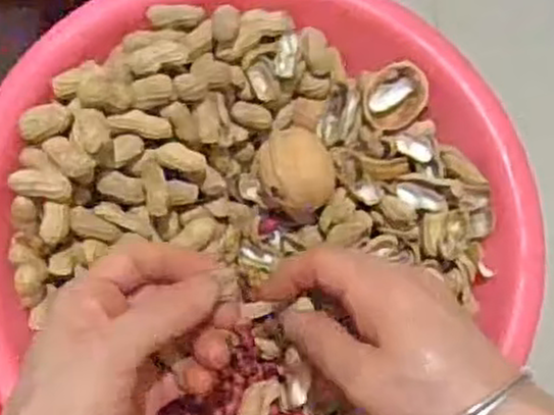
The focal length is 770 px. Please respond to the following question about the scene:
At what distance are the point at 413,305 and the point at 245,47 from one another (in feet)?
0.51

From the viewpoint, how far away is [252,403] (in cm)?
38.0

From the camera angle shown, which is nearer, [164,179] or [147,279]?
[147,279]

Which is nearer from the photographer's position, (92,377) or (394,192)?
(92,377)

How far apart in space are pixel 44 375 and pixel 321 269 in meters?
0.12

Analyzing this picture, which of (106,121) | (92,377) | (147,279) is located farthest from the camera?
(106,121)

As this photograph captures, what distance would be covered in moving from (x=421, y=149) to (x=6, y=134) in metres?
0.20

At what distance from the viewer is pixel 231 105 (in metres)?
0.39

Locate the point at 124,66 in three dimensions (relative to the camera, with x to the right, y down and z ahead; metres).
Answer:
(-0.072, -0.066, 0.370)

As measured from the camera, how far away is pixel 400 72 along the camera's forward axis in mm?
398

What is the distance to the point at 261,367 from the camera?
1.337ft

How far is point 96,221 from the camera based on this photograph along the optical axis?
372 millimetres

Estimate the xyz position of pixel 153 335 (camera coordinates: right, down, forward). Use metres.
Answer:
(-0.048, 0.050, 0.297)

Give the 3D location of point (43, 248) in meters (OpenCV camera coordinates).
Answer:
(-0.110, 0.019, 0.359)

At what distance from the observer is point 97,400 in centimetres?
28.1

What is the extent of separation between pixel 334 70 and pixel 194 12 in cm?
7.7

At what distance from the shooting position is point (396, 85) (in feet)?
1.32

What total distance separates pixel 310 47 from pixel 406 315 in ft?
0.53

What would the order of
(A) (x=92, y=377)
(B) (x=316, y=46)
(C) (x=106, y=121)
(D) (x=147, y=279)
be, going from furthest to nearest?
(B) (x=316, y=46) → (C) (x=106, y=121) → (D) (x=147, y=279) → (A) (x=92, y=377)

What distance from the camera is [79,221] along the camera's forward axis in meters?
0.37

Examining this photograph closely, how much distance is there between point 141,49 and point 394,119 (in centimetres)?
13.2

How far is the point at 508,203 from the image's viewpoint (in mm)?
382
